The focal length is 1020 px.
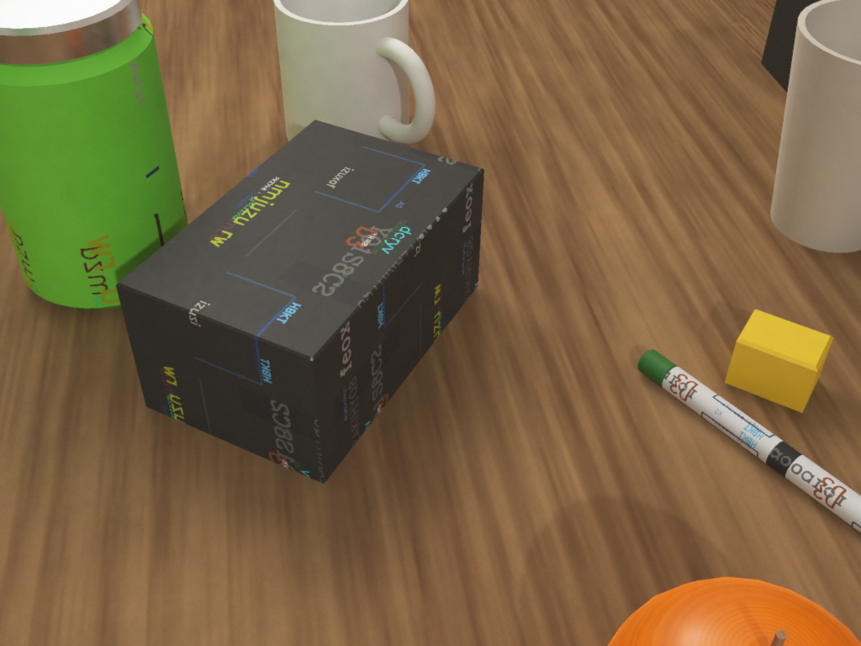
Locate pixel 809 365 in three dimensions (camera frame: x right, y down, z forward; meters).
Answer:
(0.145, 0.016, 0.390)

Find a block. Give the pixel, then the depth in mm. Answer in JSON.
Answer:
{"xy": [778, 360], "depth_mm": 395}

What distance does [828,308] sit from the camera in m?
0.454

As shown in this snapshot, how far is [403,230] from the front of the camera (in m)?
0.387

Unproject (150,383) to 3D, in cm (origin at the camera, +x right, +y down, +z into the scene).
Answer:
(-10.8, 2.3, 39.1)

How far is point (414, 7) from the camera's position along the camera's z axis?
684 mm

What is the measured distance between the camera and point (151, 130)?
409 millimetres

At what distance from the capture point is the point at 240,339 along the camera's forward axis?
0.345m

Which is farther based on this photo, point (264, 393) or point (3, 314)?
point (3, 314)

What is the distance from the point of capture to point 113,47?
381mm

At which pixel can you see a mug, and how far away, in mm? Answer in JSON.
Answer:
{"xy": [352, 68], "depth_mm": 503}

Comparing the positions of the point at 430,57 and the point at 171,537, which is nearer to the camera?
the point at 171,537

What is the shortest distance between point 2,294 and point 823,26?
39.2cm

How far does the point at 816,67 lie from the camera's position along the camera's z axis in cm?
43.2

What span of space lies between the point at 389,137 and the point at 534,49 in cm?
16.2

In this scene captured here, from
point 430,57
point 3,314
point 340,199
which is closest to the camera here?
point 340,199

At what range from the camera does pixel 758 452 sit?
1.252 ft

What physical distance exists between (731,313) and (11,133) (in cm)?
30.7

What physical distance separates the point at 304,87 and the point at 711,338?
0.237m
